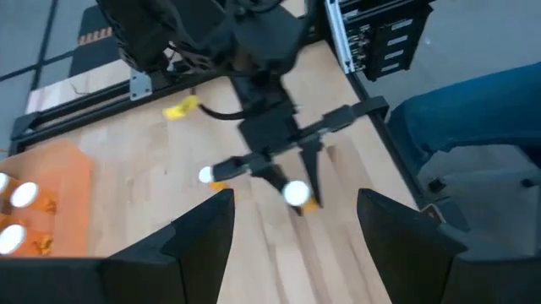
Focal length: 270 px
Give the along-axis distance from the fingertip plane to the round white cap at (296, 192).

15.6 cm

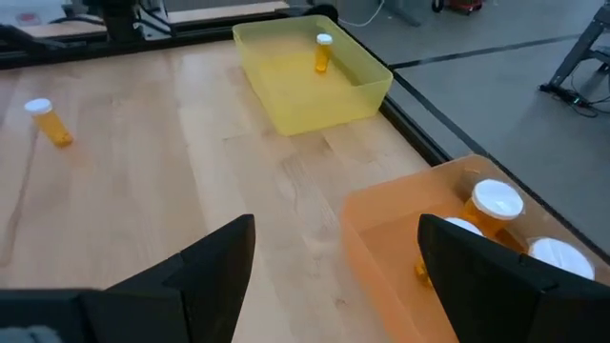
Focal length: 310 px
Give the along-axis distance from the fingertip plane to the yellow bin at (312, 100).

32.8 cm

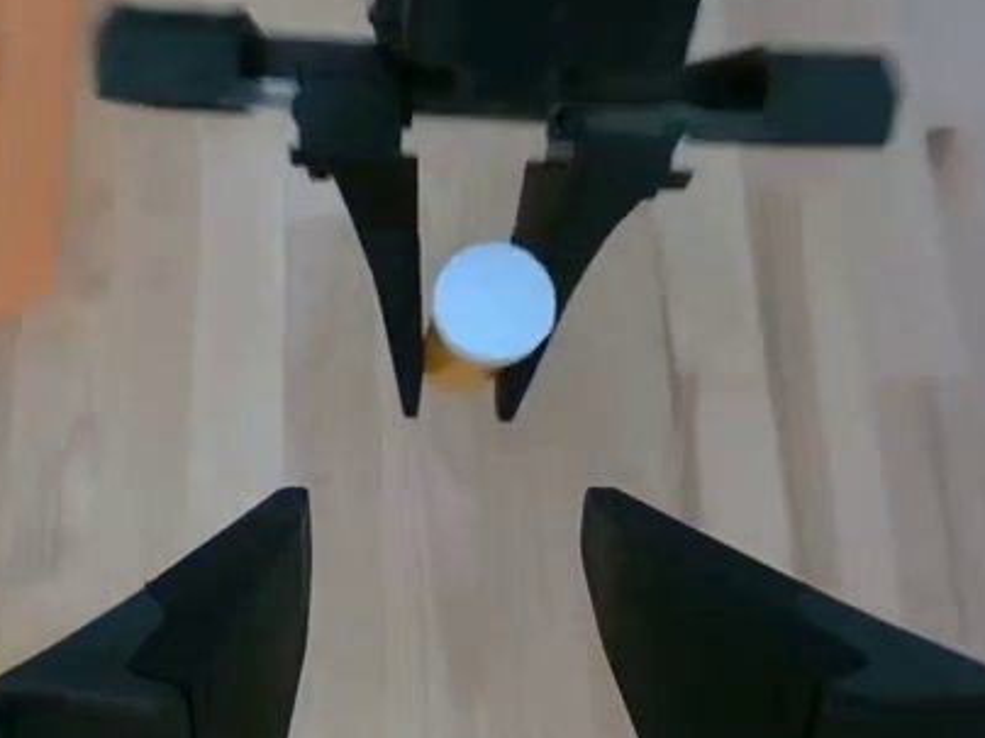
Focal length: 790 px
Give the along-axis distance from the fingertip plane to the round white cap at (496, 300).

6.9 cm

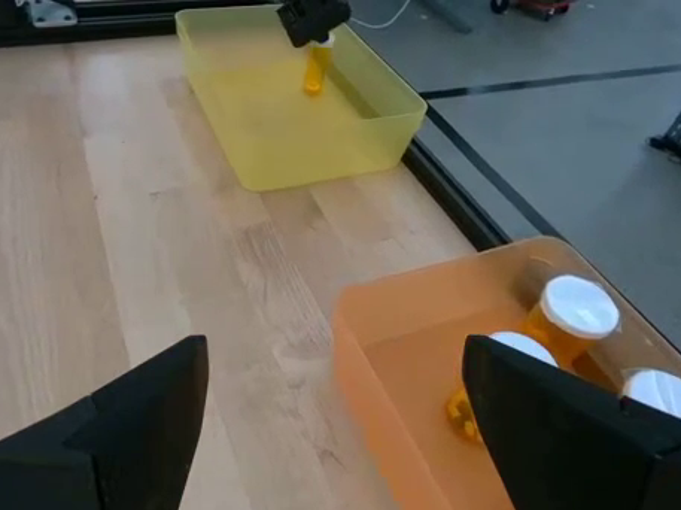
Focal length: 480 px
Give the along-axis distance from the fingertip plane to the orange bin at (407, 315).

20.9 cm

